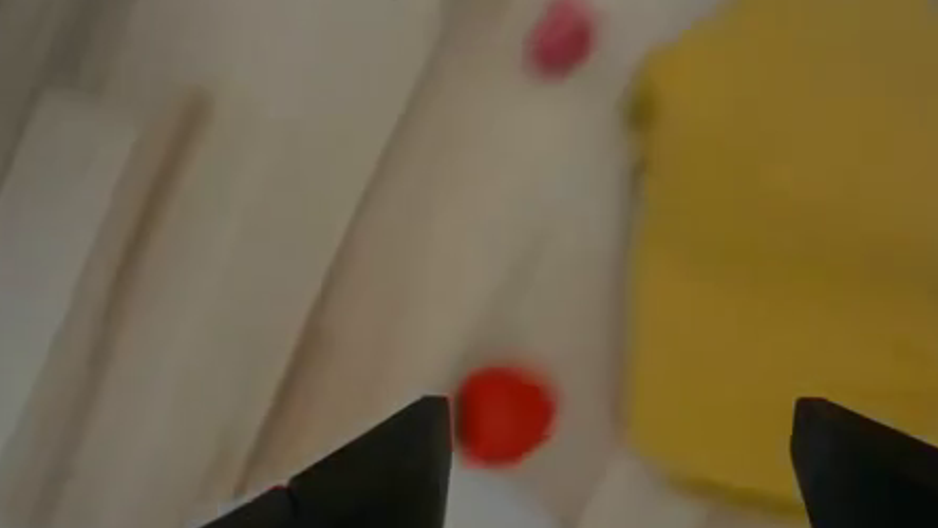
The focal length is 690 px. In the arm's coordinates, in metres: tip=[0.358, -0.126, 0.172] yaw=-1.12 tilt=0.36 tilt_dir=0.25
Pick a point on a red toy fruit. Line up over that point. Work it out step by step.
Red toy fruit: pixel (505, 402)
Spot straight below the gripper: (555, 361)
Gap right in the picture ~ -0.020 m
Gap up in the picture ~ -0.014 m
Picture right, in the arm's axes = (cos(yaw), sin(yaw)) = (cos(-1.12), sin(-1.12)) = (0.436, -0.900)
Picture up, in the arm's axes = (-sin(yaw), cos(yaw)) = (0.900, 0.436)
Move = gap right * picture right + gap up * picture up = -0.020 * (0.436, -0.900) + (-0.014) * (0.900, 0.436) = (-0.021, 0.012) m
New position = tip + move = (0.358, -0.126) + (-0.021, 0.012) = (0.337, -0.114) m
Length of the move = sqrt((-0.021)**2 + 0.012**2) = 0.024 m
Lined up already (within 0.02 m)? 0.024 >= 0.02, so no
